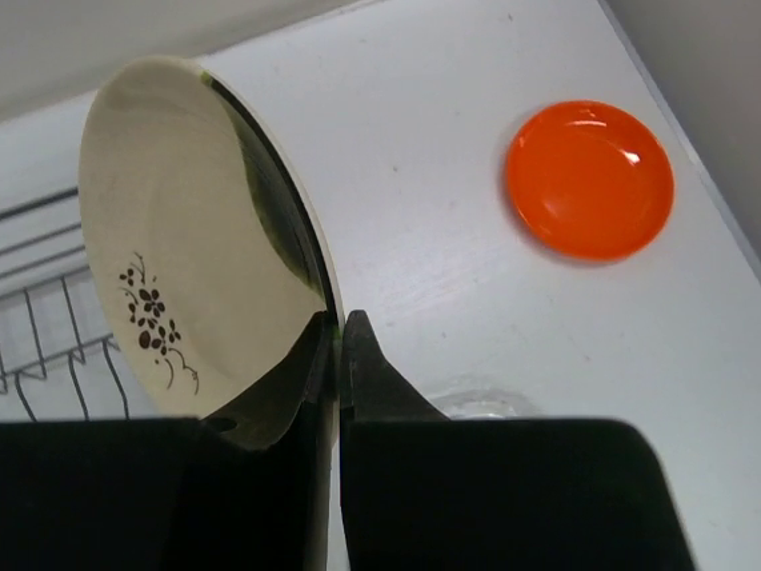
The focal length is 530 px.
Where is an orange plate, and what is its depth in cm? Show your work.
Location: (588, 170)
Edge pixels: (544, 111), (636, 250)
Apparent span = √((636 − 544)² + (250 − 111)²) = 167 px
Physical span ≈ 15.0 cm
Depth = focal length × physical span / apparent span = 530 × 15.0 / 167 = 47.6 cm
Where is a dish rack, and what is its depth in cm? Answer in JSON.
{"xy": [25, 351], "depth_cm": 43.0}
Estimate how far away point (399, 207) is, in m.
0.471
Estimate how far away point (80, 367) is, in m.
0.429
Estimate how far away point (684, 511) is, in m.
0.419
